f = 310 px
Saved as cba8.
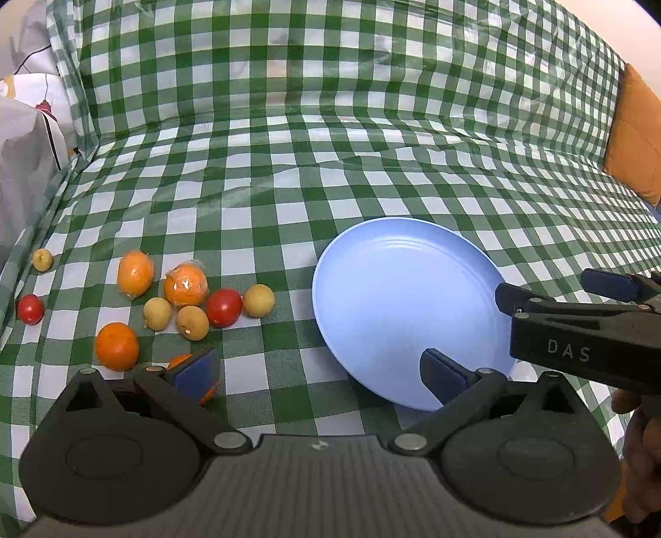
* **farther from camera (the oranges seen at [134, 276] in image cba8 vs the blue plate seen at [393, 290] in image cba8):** blue plate
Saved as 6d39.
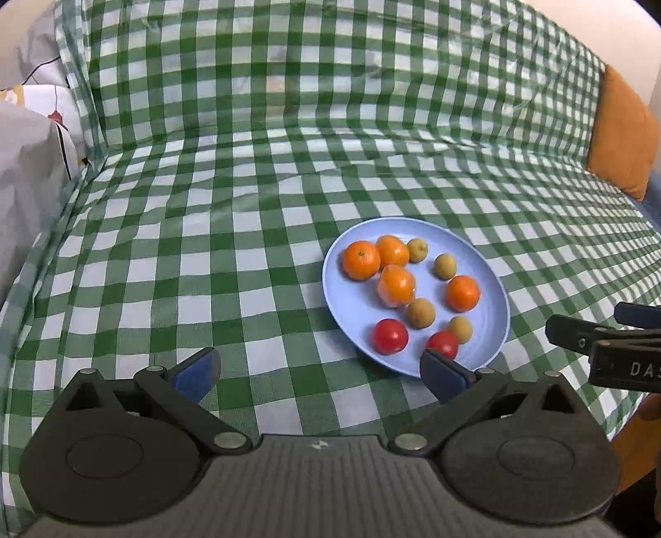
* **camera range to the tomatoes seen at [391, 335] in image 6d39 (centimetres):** 24.8
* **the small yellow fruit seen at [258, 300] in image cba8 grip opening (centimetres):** 2.7
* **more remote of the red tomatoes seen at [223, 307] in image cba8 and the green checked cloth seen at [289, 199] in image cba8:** green checked cloth
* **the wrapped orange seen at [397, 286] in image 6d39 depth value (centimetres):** 27.0
